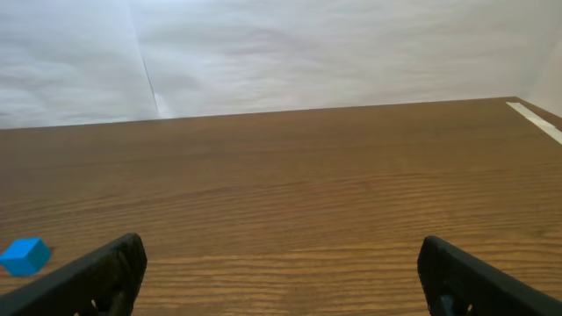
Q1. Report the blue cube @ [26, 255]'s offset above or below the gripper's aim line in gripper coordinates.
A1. 15.0cm down

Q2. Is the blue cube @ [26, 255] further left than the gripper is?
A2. yes

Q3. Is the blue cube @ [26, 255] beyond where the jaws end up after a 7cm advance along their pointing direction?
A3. yes

